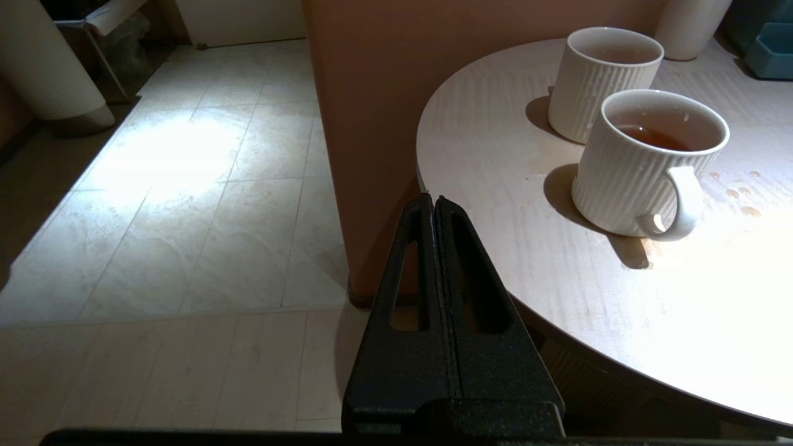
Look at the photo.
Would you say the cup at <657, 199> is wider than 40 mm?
yes
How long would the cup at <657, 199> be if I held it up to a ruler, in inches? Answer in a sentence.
Measured along its longest side, the cup at <657, 199> is about 5.0 in.
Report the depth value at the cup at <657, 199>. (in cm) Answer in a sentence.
The range from the camera to the cup at <657, 199> is 31.0 cm.
